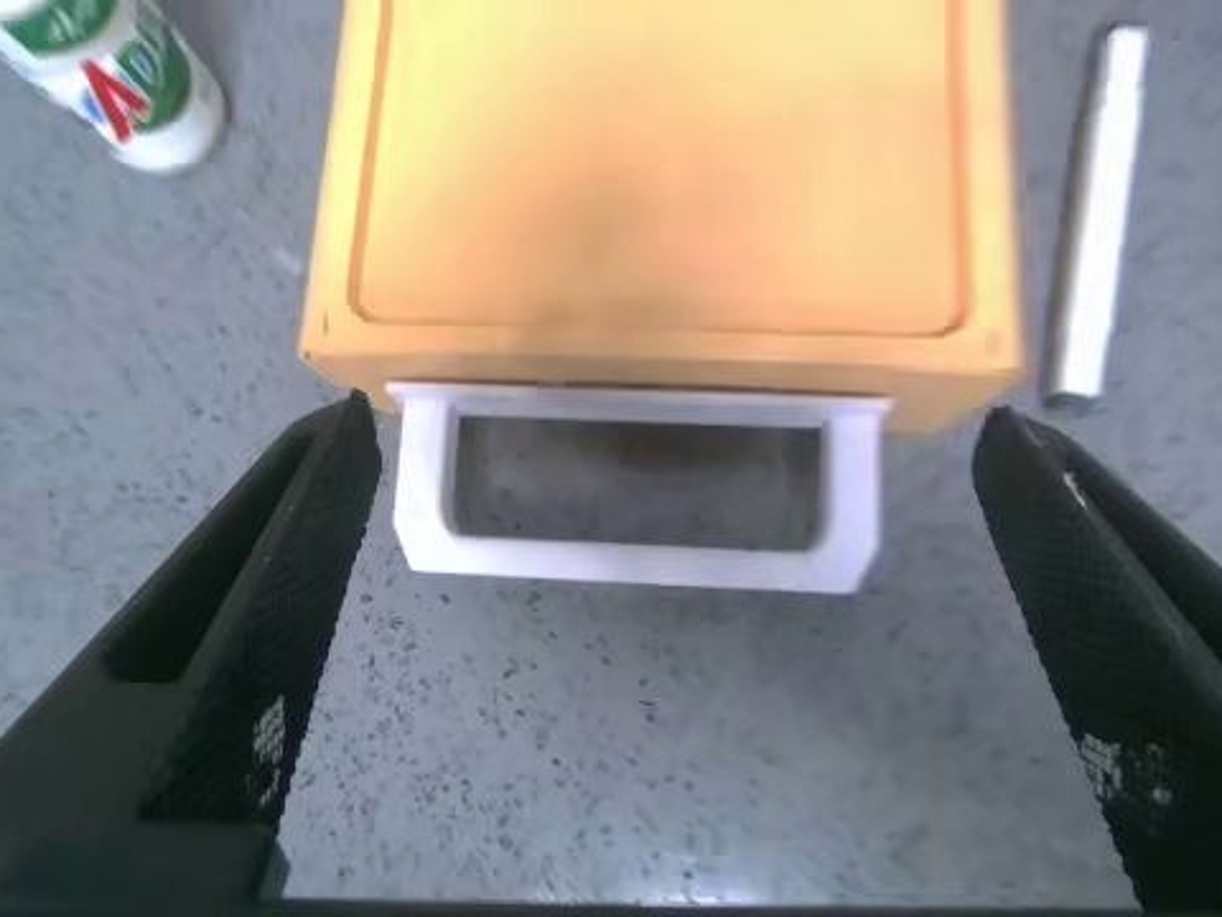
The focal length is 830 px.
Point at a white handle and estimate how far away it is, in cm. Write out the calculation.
Position in the image: (826, 569)
Edges: (399, 475), (880, 497)
Span in the image = sqrt((880 - 399)^2 + (497 - 475)^2) = 482 px
Physical span ≈ 14.4 cm
Depth = focal length * physical span / span in the image = 830 * 14.4 / 482 = 24.8 cm
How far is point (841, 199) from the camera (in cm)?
22.8
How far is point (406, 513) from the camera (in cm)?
25.0
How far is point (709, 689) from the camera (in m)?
0.277
